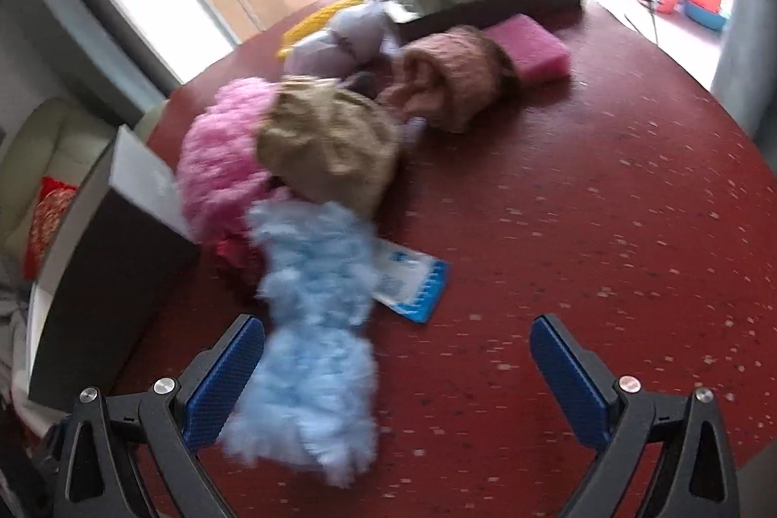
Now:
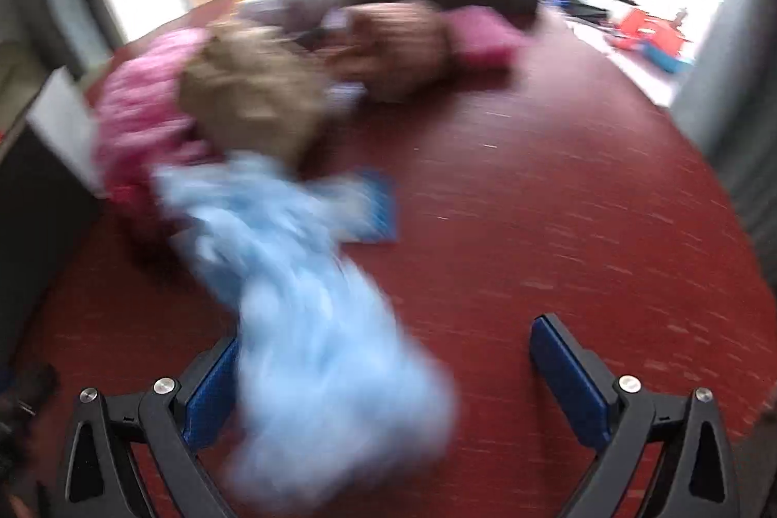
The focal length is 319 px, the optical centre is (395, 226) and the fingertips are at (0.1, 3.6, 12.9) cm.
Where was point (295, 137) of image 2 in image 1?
[375, 185]
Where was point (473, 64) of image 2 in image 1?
[527, 82]
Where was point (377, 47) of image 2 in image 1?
[437, 84]
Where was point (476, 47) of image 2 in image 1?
[528, 63]
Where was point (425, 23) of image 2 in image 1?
[477, 51]
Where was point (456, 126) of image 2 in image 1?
[514, 148]
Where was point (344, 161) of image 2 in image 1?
[413, 195]
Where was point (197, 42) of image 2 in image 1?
[265, 97]
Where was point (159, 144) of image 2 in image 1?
[246, 197]
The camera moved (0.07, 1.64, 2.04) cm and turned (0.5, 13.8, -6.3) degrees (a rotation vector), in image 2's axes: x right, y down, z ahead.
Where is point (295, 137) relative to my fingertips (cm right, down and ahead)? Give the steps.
Same point in image 1: (375, 185)
Lens distortion: too large to triangulate
Depth ≈ 14.1 cm
Right of the camera ≈ -4.7 cm
Down from the camera ≈ -4.2 cm
Offset = (right, down, depth) − fingertips = (-4.7, -4.2, 14.1) − (0.1, 3.6, 12.9) = (-4.8, -7.8, 1.2) cm
Would the fingertips close on that exact spot? no
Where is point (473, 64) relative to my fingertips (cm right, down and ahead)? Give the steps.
Same point in image 1: (527, 82)
Lens distortion: large, but it mostly cancels out here
With the camera's turn undone = (527, 82) rotated by (-0.5, -13.8, 6.3) degrees = (457, 105)
Parallax in y = 105 − 64 = 41 px
Pixels from centre = 105 − 226 = -121 px
Depth = (focal length × move down − pixels from centre × move ahead) ÷ parallax = (319 × 1.64 − (-121) × 2.04) ÷ 41 = (523.16 − (-246.84)) ÷ 41 = 770 ÷ 41 = 18.8 cm
Right of the camera ≈ 5.2 cm
Down from the camera ≈ -10.8 cm
Offset = (right, down, depth) − fingertips = (5.2, -10.8, 18.8) − (0.1, 3.6, 12.9) = (5.1, -14.4, 5.9) cm
Would the fingertips close on that exact spot? no
